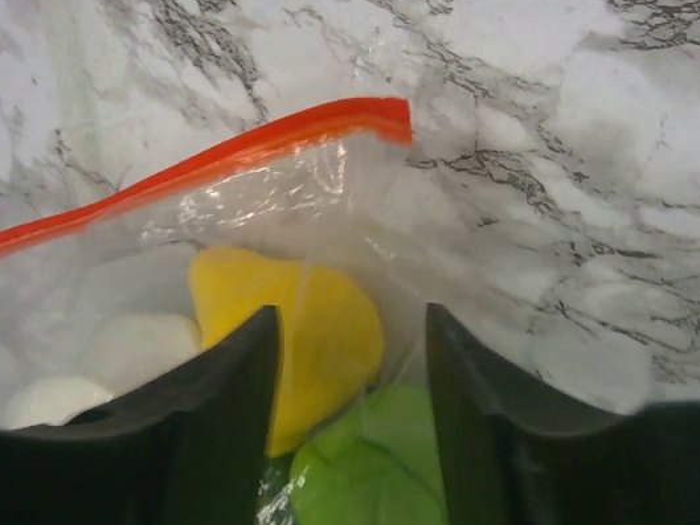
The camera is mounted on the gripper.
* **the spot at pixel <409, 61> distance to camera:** 19.6 cm
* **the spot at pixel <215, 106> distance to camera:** 24.0 cm
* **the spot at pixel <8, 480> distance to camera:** 4.5 cm
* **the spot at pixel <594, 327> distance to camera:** 18.2 cm
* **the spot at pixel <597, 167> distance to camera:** 17.3 cm
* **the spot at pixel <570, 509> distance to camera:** 4.9 cm
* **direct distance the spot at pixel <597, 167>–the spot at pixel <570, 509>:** 15.1 cm
